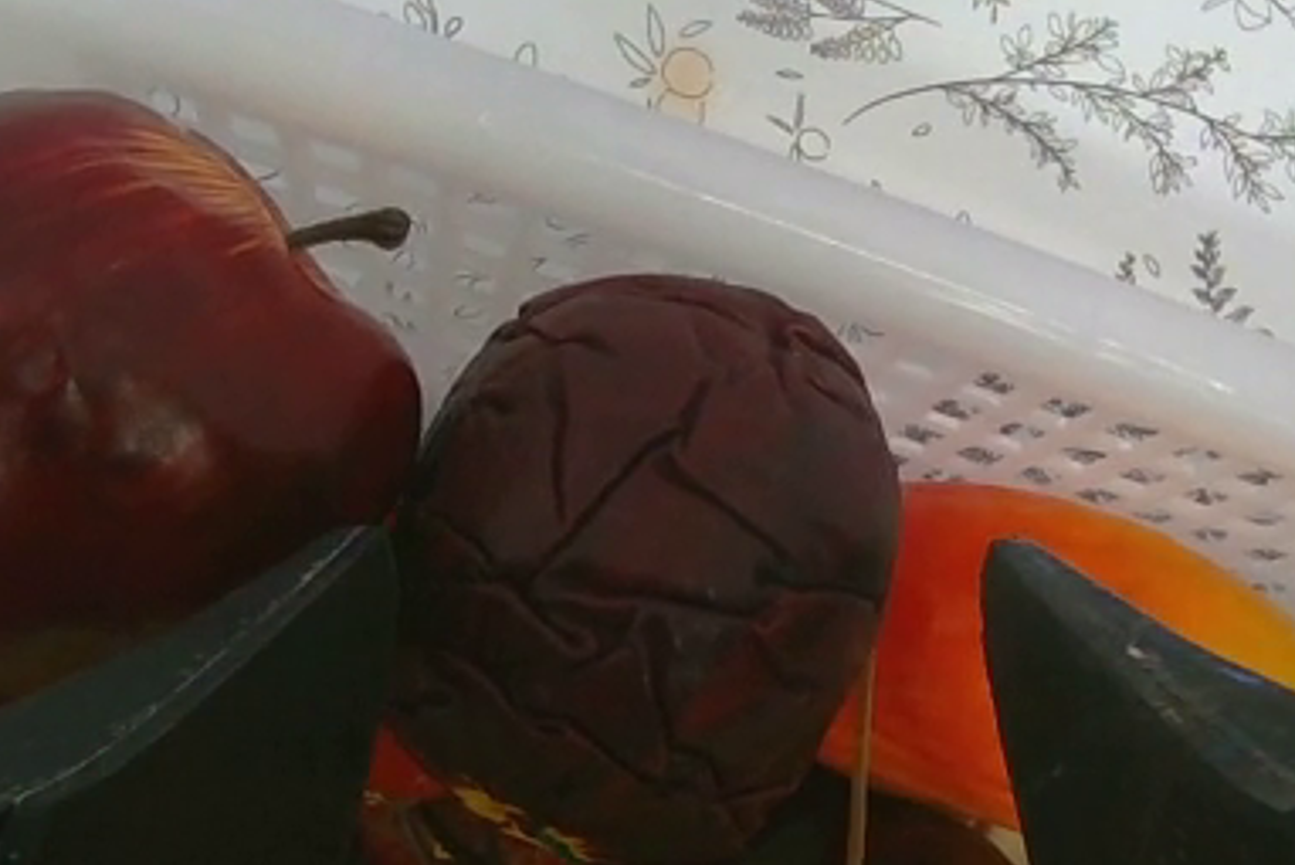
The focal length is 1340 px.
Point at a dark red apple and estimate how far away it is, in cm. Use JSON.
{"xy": [18, 381], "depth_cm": 12.3}
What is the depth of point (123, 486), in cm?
12.8
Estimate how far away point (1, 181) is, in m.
0.130
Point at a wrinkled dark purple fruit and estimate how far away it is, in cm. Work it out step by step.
Position in the image: (649, 517)
Edge pixels: (547, 835), (736, 290)
Size in pixels = √((736 - 547)² + (835 - 290)²) = 577 px
True size ≈ 6.5 cm
Depth = focal length · true size / size in pixels = 1340 · 6.5 / 577 = 15.1 cm
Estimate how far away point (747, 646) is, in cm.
13.6
